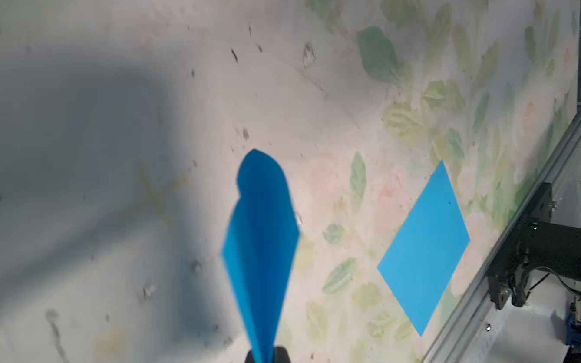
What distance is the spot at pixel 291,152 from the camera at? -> 173 millimetres
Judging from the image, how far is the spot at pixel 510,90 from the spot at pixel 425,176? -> 190 millimetres
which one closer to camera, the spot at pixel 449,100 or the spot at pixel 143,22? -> the spot at pixel 143,22
